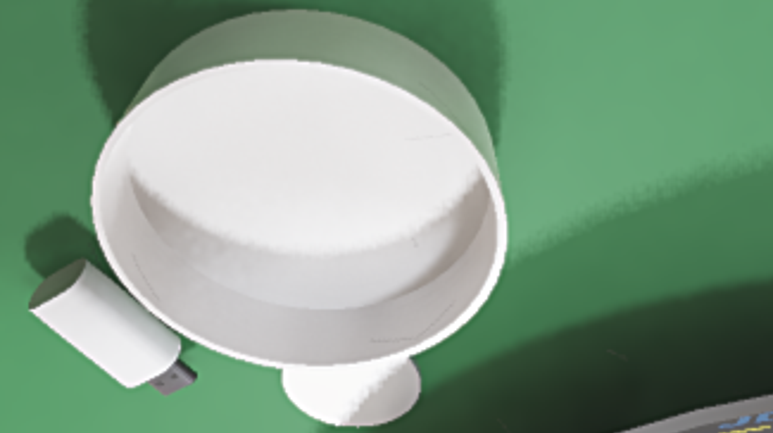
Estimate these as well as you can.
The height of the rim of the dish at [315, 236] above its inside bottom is 0.01 m.
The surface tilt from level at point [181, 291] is 84 degrees.
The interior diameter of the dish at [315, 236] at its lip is 0.06 m.
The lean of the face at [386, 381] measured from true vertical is 90 degrees.
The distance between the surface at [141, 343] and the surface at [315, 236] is 0.04 m.
